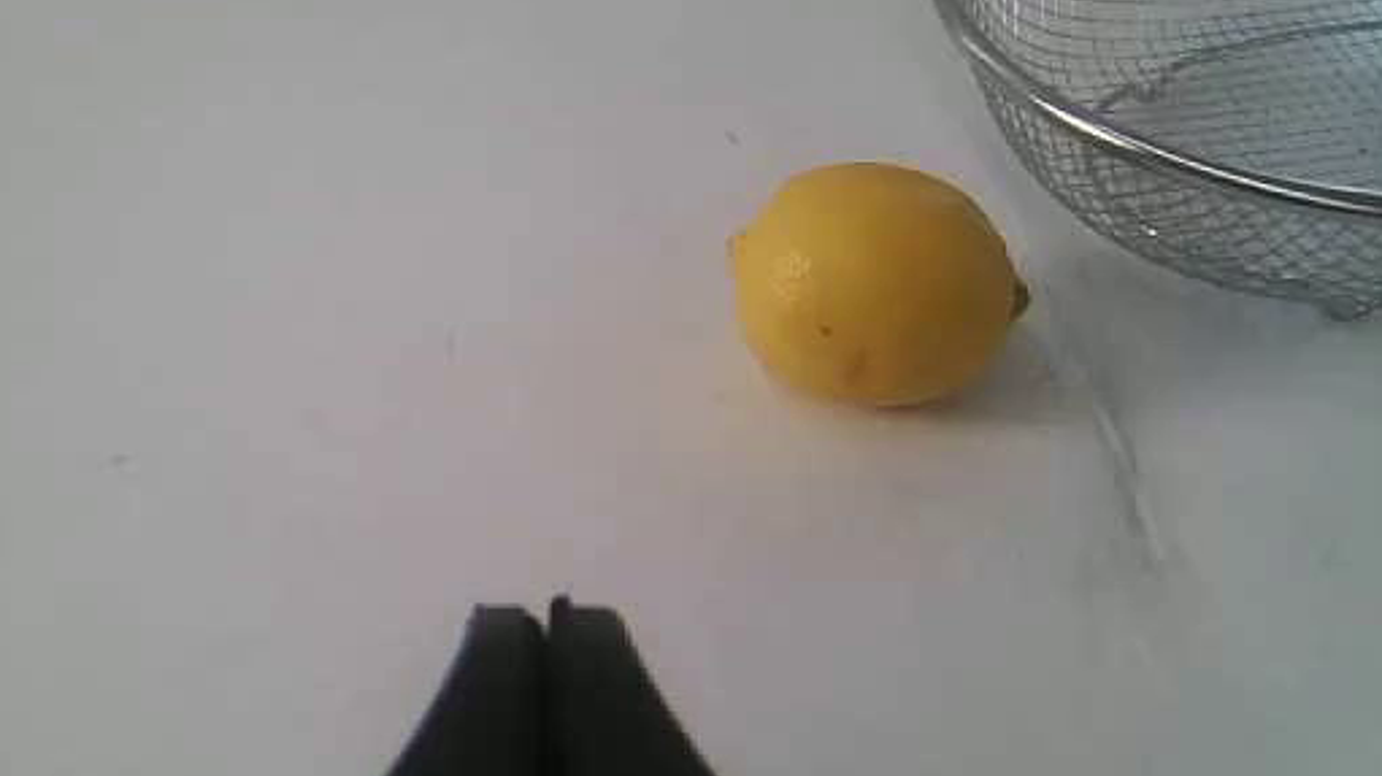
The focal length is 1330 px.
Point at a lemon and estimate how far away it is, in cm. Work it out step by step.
Location: (877, 282)
Edge pixels: (734, 285), (1026, 285)
Size in the image = 1026 - 734 = 292 px
Physical size: about 6.3 cm
Depth = focal length * physical size / size in the image = 1330 * 6.3 / 292 = 28.7 cm
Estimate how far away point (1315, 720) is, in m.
0.25
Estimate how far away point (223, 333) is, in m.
0.35
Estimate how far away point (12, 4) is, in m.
0.50
